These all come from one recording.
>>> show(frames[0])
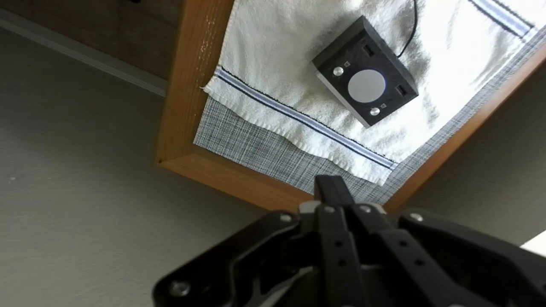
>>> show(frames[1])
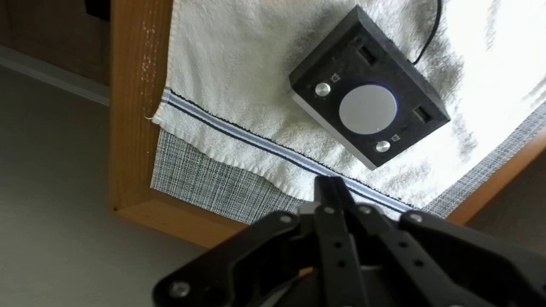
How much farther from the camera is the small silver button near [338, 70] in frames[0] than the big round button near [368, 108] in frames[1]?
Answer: 12.0 cm.
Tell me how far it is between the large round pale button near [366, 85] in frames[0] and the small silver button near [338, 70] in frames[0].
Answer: 3.5 cm.
